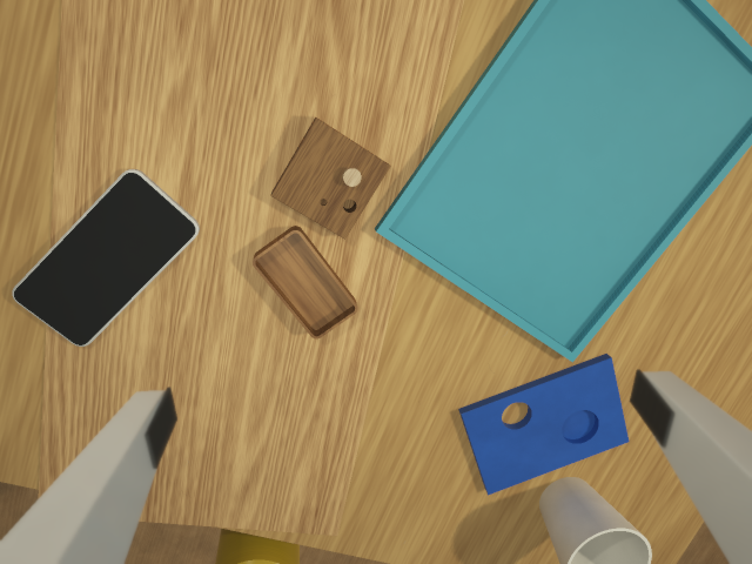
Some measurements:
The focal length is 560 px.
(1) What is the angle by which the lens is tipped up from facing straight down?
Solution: Approx. 20°.
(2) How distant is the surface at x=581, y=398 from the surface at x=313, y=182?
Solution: Approx. 341 millimetres.
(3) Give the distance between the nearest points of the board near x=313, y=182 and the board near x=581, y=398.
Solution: Approx. 213 millimetres.
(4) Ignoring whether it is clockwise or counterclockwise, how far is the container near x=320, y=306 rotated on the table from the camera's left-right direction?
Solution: Approx. 56°.
